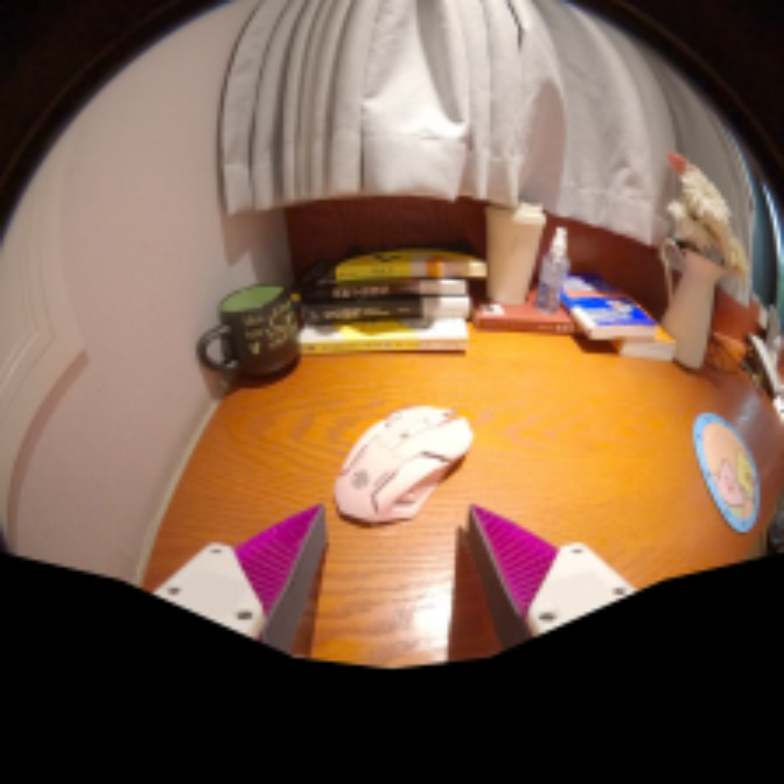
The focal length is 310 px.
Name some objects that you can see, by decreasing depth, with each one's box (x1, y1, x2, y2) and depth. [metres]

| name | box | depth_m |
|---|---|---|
| book | [472, 290, 578, 336] | 0.410 |
| book | [560, 276, 658, 340] | 0.390 |
| book | [301, 298, 472, 326] | 0.386 |
| book | [304, 248, 486, 284] | 0.384 |
| book | [298, 276, 469, 301] | 0.378 |
| book | [301, 318, 469, 354] | 0.373 |
| clear spray bottle | [536, 228, 570, 315] | 0.363 |
| black mug | [196, 284, 301, 378] | 0.292 |
| white computer mouse | [336, 406, 472, 522] | 0.205 |

